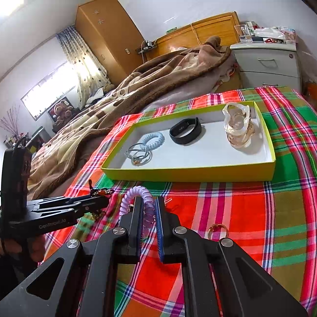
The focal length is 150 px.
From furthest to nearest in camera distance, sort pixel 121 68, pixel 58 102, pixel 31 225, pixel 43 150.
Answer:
1. pixel 58 102
2. pixel 121 68
3. pixel 43 150
4. pixel 31 225

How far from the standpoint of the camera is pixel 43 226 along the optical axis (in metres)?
0.107

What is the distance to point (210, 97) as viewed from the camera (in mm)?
342

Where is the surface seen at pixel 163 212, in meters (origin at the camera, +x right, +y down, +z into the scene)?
(0.003, 0.034, 0.090)

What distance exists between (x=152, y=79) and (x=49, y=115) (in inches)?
81.68

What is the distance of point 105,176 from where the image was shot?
30.1 centimetres

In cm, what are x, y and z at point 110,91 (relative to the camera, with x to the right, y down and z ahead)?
(-76.9, -111.9, 221.0)

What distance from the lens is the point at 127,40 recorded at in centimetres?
158.7

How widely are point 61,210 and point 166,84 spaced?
0.641 meters

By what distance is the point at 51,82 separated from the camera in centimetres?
185.6

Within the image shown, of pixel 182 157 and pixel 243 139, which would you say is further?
pixel 182 157

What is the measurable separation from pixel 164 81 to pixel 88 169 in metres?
0.526

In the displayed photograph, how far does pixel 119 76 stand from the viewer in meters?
1.948

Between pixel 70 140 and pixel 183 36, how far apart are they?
1.428m

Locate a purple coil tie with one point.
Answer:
[136, 193]

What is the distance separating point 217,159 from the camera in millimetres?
206

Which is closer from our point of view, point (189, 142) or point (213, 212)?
point (213, 212)

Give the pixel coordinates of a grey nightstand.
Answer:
(268,66)

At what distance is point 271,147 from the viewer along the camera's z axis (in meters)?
0.140
